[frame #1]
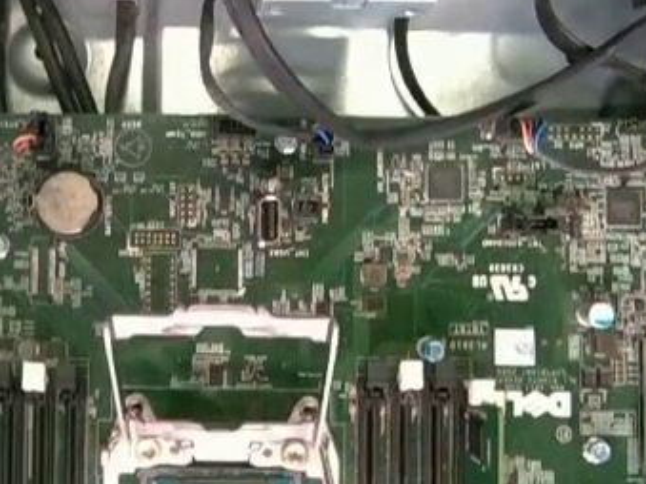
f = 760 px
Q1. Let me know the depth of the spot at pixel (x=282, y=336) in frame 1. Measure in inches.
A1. 9.6

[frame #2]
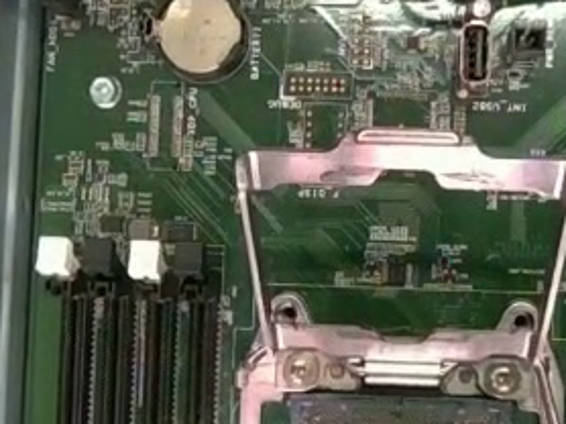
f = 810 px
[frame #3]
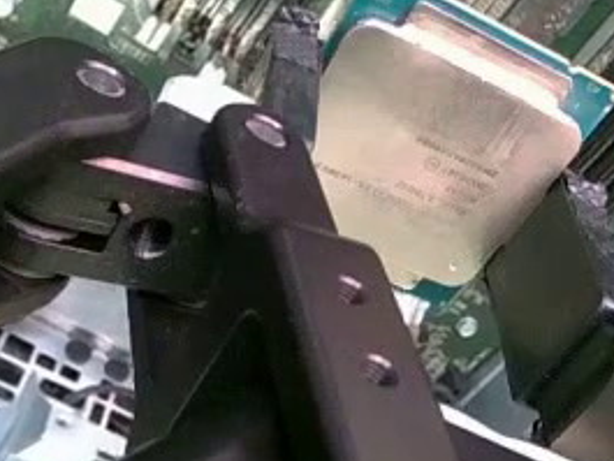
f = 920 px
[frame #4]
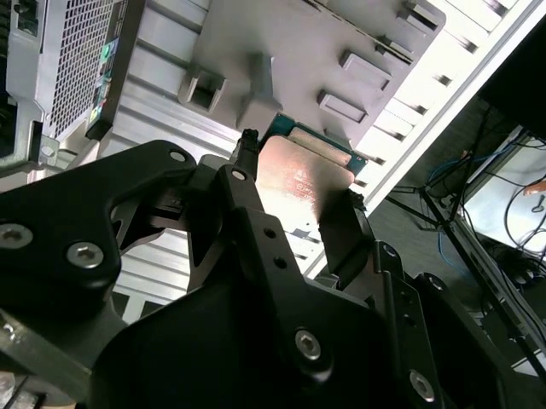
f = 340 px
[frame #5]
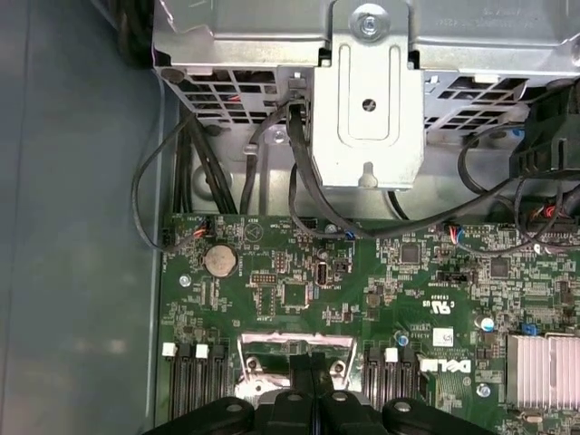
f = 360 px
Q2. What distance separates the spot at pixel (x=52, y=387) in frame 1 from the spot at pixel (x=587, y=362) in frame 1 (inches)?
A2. 6.8

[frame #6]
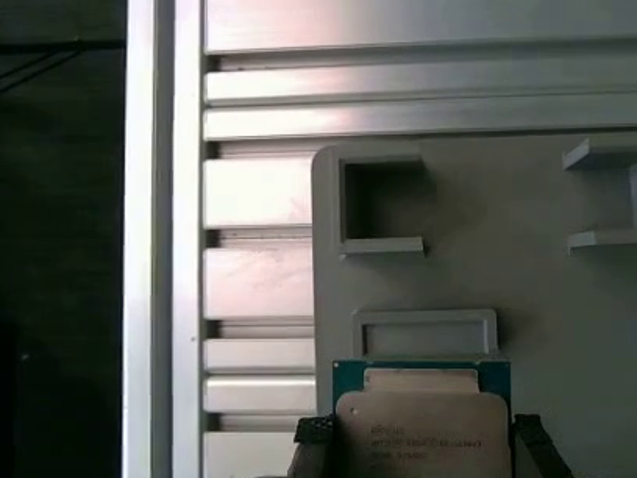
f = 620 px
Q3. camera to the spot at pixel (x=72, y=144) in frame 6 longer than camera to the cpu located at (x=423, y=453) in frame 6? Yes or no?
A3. yes

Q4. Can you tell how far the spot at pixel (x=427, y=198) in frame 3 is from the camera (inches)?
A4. 5.9

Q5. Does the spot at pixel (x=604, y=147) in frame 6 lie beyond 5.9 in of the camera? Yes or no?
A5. yes

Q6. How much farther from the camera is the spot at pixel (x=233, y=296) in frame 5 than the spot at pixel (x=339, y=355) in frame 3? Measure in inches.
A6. 6.2

